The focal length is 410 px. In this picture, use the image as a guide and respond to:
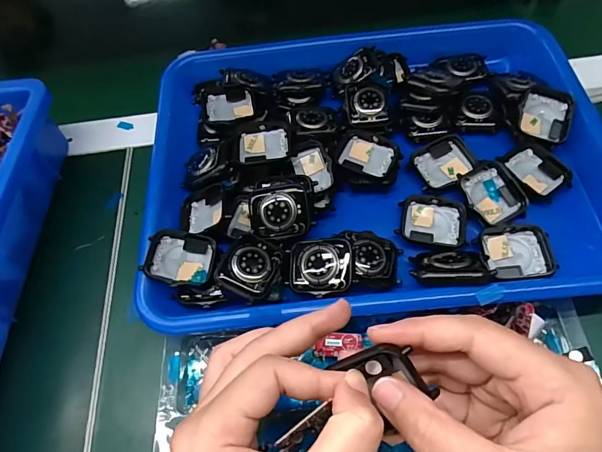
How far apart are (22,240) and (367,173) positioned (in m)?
0.256

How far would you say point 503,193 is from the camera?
0.294 m

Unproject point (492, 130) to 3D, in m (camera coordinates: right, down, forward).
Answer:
(0.147, -0.073, 0.318)

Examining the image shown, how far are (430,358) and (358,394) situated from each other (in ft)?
0.137

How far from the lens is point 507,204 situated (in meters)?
0.292

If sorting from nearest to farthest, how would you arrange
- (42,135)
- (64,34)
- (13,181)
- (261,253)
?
(261,253) → (13,181) → (42,135) → (64,34)

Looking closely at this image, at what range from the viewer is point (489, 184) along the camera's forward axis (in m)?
0.296

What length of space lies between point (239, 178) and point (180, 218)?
52 mm

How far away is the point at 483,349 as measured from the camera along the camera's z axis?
16.5 cm

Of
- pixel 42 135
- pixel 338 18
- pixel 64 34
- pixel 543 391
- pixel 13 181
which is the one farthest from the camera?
pixel 64 34

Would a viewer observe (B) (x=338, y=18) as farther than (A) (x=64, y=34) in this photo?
No

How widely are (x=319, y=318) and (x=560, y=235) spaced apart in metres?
0.189

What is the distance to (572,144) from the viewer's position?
30.5 centimetres

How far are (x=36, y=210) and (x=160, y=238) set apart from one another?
0.398ft

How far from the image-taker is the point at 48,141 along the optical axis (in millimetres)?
333

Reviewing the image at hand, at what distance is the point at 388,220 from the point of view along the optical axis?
0.959ft

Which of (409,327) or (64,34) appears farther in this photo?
(64,34)

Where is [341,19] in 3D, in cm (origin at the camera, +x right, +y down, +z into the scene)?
(10.6, -54.3, 109.2)

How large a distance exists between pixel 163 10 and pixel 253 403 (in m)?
1.176

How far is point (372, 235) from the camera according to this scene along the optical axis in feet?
0.907

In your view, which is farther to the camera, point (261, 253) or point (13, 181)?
point (13, 181)

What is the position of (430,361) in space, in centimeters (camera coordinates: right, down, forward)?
(5.8, 6.1, 18.6)

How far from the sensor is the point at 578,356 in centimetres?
24.2
